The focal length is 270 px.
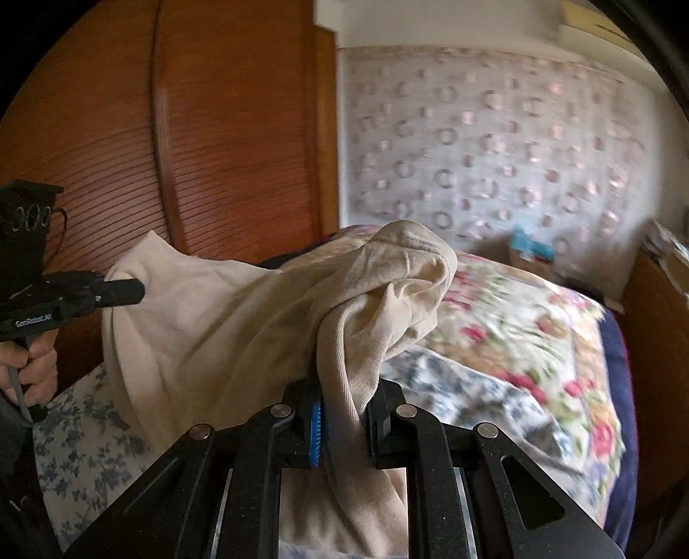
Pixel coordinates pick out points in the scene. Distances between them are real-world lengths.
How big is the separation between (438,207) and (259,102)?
138.4 cm

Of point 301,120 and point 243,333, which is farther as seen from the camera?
point 301,120

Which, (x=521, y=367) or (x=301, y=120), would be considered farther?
(x=301, y=120)

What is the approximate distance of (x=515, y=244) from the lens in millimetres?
1426

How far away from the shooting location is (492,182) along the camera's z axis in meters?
1.43

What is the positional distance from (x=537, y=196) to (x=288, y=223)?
152.9 cm

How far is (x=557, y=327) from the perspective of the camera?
0.76 meters

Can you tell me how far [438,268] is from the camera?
0.13 meters

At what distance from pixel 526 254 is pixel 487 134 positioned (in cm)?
80.8

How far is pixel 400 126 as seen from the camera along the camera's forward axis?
159.1cm

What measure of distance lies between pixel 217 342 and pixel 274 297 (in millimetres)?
53

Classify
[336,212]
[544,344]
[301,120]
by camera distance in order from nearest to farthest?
[544,344], [301,120], [336,212]

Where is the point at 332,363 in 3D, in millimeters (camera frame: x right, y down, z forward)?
(-3, 26, 99)

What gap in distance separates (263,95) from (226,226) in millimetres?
537

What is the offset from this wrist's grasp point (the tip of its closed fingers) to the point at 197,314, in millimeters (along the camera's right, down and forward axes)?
(-111, -22, 54)

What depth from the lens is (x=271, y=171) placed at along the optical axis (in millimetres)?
969

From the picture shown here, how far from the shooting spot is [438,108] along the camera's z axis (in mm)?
1375

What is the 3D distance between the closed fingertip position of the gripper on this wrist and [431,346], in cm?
65.7

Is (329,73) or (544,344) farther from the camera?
(329,73)

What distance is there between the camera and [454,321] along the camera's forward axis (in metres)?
0.82

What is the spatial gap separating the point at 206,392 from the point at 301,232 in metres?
1.15

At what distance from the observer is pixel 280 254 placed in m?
1.17

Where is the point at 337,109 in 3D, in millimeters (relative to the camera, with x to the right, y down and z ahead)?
(-26, -1466, 1747)

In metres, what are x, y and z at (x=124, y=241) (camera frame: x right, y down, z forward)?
(-0.658, -0.160, 0.599)

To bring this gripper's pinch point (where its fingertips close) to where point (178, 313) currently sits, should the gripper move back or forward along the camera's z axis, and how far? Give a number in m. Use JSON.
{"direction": "forward", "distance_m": 0.049}

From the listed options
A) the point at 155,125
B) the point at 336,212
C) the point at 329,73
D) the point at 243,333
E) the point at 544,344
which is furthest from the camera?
the point at 336,212

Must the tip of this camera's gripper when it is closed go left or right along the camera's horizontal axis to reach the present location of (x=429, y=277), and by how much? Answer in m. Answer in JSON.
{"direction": "right", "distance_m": 0.044}
